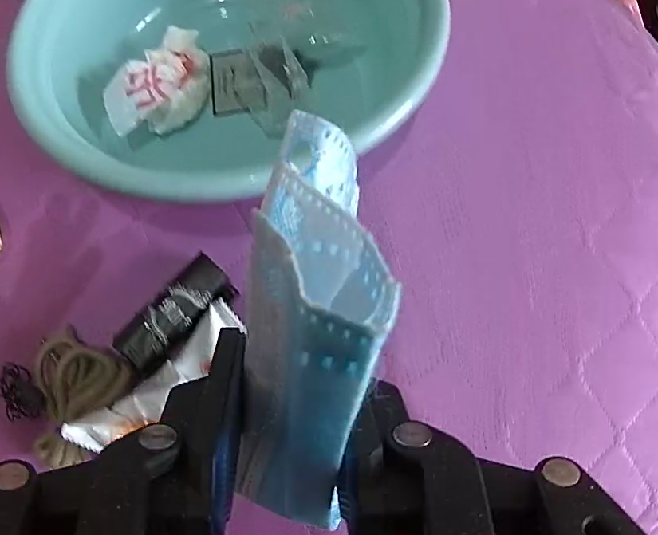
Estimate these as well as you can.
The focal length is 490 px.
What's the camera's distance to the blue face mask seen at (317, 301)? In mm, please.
69 mm.
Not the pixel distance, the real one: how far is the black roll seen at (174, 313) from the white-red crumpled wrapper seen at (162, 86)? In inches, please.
5.7 in
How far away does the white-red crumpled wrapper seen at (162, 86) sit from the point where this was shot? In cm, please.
Somewhere near 28.3 cm.
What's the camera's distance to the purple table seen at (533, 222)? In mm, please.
Maybe 299 mm.
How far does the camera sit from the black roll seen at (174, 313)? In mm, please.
Roughly 262 mm.
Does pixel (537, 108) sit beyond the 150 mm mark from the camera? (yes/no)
yes
